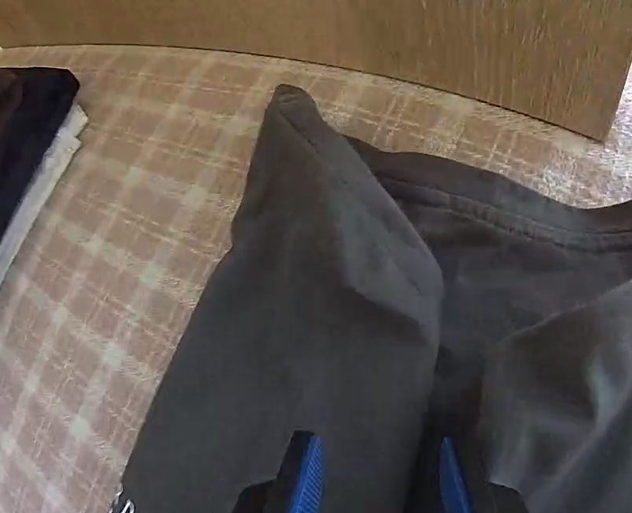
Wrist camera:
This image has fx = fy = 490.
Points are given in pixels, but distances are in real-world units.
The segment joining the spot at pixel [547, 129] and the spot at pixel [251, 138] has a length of 0.125 m.
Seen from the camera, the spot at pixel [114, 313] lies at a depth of 0.207 m.
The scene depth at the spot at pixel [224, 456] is 0.156 m.
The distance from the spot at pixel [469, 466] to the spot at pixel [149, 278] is 0.161 m.
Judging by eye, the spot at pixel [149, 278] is 0.206 m from the camera.
